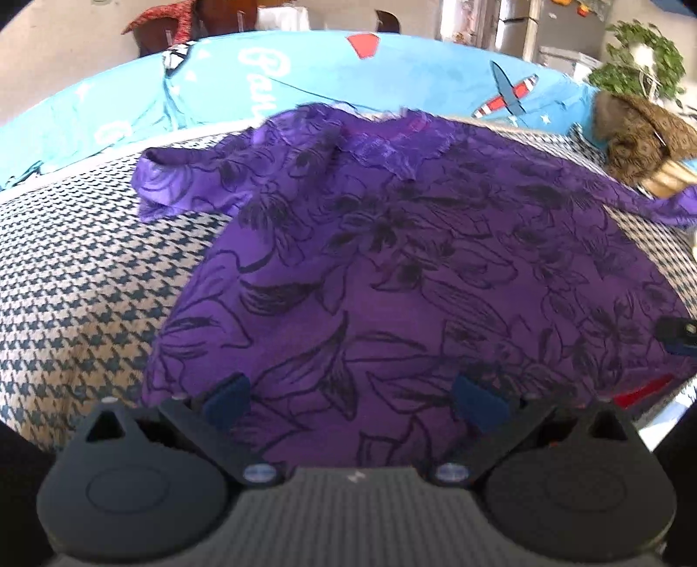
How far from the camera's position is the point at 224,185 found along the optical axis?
0.831ft

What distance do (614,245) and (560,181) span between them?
0.12m

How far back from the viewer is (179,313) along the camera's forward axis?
168 millimetres

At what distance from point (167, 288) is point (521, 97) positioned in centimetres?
70.8

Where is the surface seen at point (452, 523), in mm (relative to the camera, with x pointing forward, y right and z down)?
(46, 17, 40)

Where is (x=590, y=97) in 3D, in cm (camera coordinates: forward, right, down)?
(49.5, 55.0, -47.3)

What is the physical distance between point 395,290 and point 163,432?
15.7 cm

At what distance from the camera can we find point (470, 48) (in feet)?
1.51

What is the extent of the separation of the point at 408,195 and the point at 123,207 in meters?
0.33

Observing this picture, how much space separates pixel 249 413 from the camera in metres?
0.15

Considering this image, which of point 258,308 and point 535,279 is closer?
point 258,308

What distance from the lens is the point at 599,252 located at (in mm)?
262

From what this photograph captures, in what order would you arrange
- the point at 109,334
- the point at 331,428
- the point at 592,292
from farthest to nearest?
1. the point at 592,292
2. the point at 109,334
3. the point at 331,428

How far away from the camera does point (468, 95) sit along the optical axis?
0.51 meters

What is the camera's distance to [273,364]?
0.17m

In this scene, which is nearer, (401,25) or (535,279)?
(535,279)

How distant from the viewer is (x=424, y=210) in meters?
0.26

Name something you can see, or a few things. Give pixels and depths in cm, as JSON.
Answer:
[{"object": "houndstooth cover", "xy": [87, 278], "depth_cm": 22.4}, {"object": "blue aeroplane-print sheet", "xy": [304, 83], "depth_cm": 44.9}]
